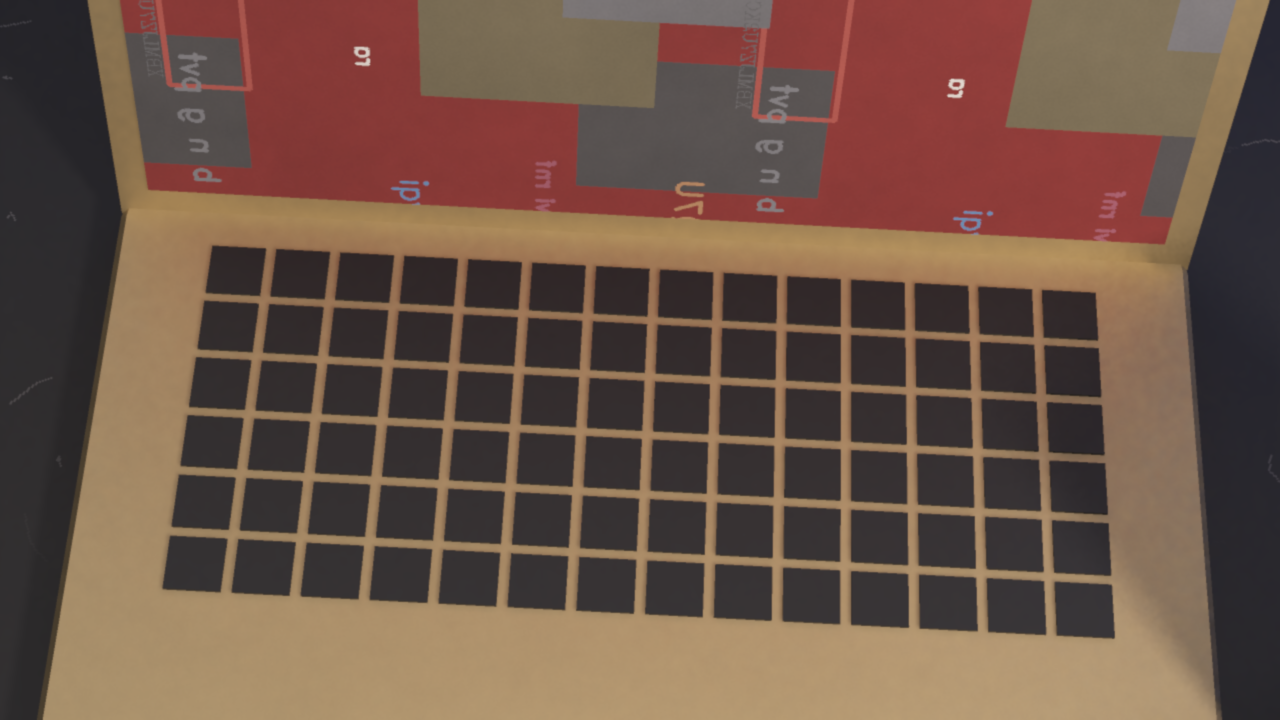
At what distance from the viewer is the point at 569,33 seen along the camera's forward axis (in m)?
0.69

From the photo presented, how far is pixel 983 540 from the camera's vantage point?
70.9cm

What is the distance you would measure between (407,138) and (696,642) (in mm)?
168

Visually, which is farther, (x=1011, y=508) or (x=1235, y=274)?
(x=1235, y=274)

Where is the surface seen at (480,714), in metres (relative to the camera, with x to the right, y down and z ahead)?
(-0.043, 0.096, 0.678)

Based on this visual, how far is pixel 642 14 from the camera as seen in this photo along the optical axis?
688 mm

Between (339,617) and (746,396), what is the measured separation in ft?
0.44

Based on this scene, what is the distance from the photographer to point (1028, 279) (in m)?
0.75

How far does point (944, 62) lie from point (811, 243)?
81 millimetres

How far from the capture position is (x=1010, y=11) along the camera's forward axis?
2.240 feet

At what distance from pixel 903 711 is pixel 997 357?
0.378 feet

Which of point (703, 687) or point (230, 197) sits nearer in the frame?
point (703, 687)

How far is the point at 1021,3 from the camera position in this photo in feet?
2.23

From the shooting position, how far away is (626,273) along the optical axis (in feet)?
2.45

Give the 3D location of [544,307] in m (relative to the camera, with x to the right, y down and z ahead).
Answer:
(-0.028, -0.015, 0.740)

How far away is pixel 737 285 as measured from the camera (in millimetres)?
746
